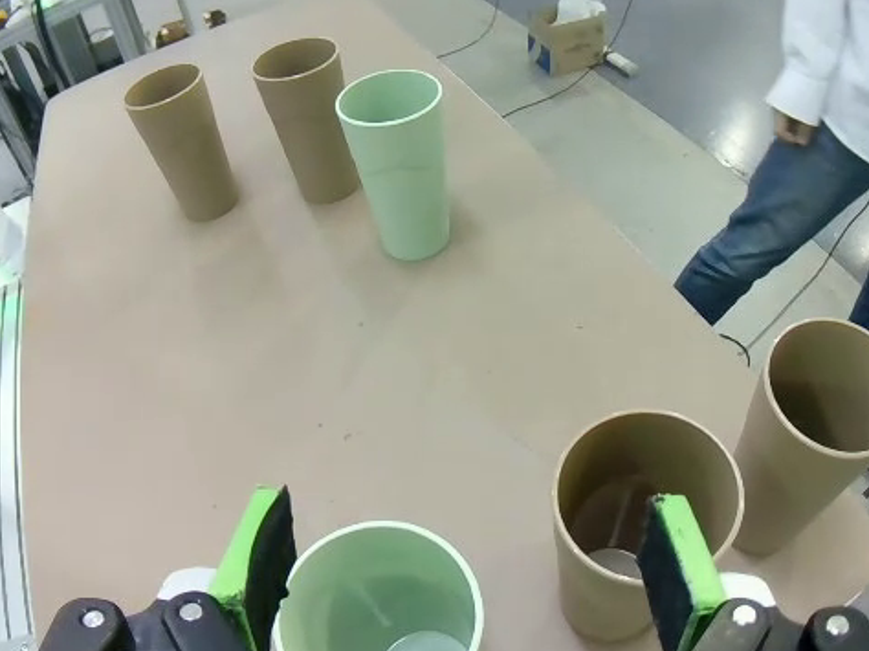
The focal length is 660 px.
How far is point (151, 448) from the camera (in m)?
0.514
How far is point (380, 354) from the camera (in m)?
0.548
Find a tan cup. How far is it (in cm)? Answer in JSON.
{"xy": [831, 402], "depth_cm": 33.8}
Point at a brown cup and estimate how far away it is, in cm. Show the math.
Position in the image: (330, 175)
Endpoints: (289, 41), (329, 201)
Size in pixels = √((329 − 289)² + (201 − 41)²) = 165 px
Actual size ≈ 17.5 cm
Depth = focal length × actual size ÷ size in pixels = 660 × 17.5 ÷ 165 = 70.0 cm
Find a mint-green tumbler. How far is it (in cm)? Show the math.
Position in the image: (415, 193)
Endpoints: (386, 72), (399, 259)
Size in pixels = √((399 − 386)² + (259 − 72)²) = 187 px
Actual size ≈ 17.2 cm
Depth = focal length × actual size ÷ size in pixels = 660 × 17.2 ÷ 187 = 60.7 cm
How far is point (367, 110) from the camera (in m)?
0.560
